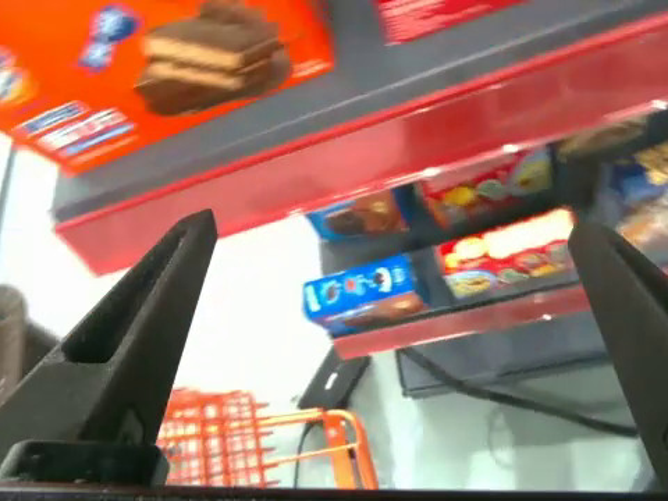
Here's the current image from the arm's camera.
Question: What's the length of the vector from the point at (382, 106) to the orange box @ (149, 56)? Measure in cm. Answer in JSON.
Answer: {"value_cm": 10.1}

Question: What's the range from the camera to the point at (382, 106)? Measure in cm. Answer in JSON.
Answer: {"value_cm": 20.3}

Question: How much distance separates the camera from the orange box @ (149, 56)? Measure in cm. Answer in JSON.
Answer: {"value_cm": 19.9}

Question: Depth to the point at (430, 86), please. Measure in cm. Answer in JSON.
Answer: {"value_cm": 19.5}

Question: Q: distance between the point at (430, 86) and the point at (53, 313)? Measure in cm. Answer in JSON.
Answer: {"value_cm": 145.1}

Question: Distance of the point at (203, 330) relative to the point at (124, 95)? Measure in cm. Answer in JSON.
Answer: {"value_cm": 111.4}

Question: Let me know the depth of the point at (53, 313). Measure in cm. Answer in JSON.
Answer: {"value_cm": 135.0}

Question: Is it the case that the point at (203, 330) is closer to the camera than the point at (124, 95)? Answer in JSON.
Answer: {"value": false}

